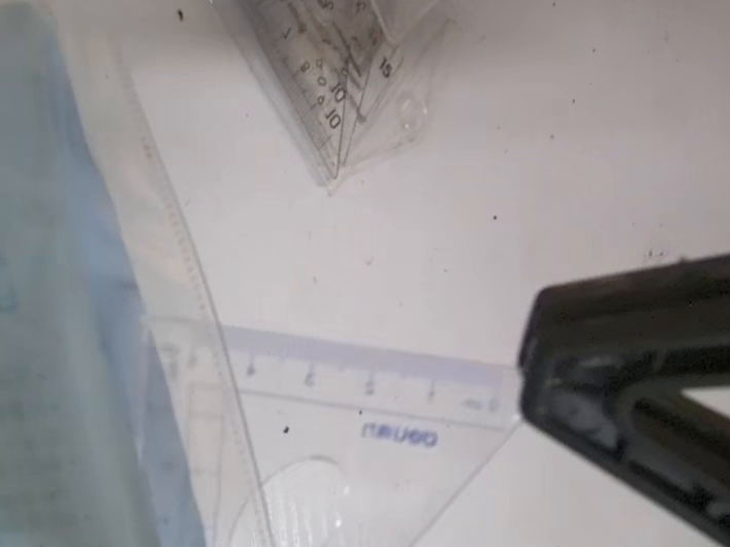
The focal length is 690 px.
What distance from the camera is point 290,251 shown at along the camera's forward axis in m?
0.203

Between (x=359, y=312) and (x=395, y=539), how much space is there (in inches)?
3.11

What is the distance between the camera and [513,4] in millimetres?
277

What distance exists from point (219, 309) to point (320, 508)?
73 mm

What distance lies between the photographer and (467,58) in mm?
258

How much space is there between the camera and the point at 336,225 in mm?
216

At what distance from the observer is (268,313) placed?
0.198m

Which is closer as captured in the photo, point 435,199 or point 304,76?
point 304,76

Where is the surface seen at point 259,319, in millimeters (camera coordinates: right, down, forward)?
(-31, 13, 196)

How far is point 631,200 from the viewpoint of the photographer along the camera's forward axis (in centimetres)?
35.2

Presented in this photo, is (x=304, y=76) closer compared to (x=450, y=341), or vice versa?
(x=304, y=76)

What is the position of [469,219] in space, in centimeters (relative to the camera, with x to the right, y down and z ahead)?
(3.7, -1.8, 26.3)

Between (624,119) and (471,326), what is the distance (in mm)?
139

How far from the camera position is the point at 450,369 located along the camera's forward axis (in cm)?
26.0

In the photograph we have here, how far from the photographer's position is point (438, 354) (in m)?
0.254

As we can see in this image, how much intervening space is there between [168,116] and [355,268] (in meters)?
0.077

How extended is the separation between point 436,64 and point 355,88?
1.59 inches

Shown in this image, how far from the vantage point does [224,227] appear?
187mm

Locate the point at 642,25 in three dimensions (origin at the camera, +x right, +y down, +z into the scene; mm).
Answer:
(127, -108, 350)

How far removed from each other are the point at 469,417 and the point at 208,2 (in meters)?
0.168
